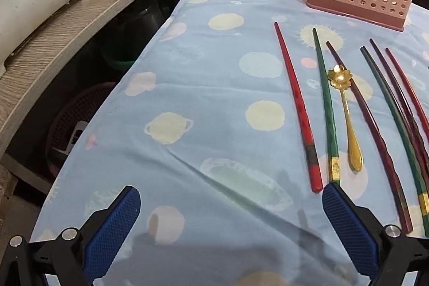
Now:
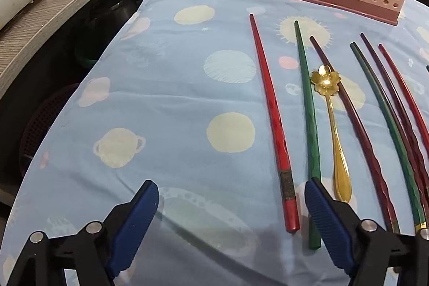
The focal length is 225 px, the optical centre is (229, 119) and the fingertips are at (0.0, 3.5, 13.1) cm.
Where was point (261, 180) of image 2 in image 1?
[290, 151]
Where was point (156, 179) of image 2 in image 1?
[204, 152]
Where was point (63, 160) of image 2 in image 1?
[112, 140]
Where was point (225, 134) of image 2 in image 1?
[261, 116]
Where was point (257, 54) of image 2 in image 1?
[283, 55]
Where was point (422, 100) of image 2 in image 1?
[423, 94]
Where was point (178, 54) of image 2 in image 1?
[216, 54]
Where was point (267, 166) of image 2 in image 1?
[295, 141]
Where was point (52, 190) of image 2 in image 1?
[101, 166]
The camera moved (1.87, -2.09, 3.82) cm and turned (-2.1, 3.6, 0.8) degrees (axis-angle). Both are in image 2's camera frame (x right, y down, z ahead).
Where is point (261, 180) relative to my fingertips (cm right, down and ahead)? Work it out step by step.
In image 1: (290, 151)
Lens distortion: small
Corrected for the turn = (290, 151) rotated by (2.1, -3.6, -0.8) degrees = (275, 141)
Shift in y = 141 − 180 = -39 px
Pixels from centre = 141 − 119 = 22 px
Depth = (focal length × move down − pixels from centre × move ahead) / shift = (225 × (-2.09) − 22 × 3.82) / (-39) = (-470.25 − 84.04) / (-39) = -554.29 / (-39) = 14.2 cm
Right of the camera ≈ 2.1 cm
Down from the camera ≈ 4.0 cm
Offset = (right, down, depth) − fingertips = (2.1, 4.0, 14.2) − (0.0, 3.5, 13.1) = (2.1, 0.5, 1.1) cm
Between the fingers? maybe
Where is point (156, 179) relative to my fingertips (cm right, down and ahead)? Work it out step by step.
In image 1: (204, 152)
Lens distortion: too large to triangulate
Depth by eye ≈ 14.5 cm
Right of the camera ≈ -5.0 cm
Down from the camera ≈ 4.1 cm
Offset = (right, down, depth) − fingertips = (-5.0, 4.1, 14.5) − (0.0, 3.5, 13.1) = (-5.0, 0.6, 1.4) cm
Between the fingers? maybe
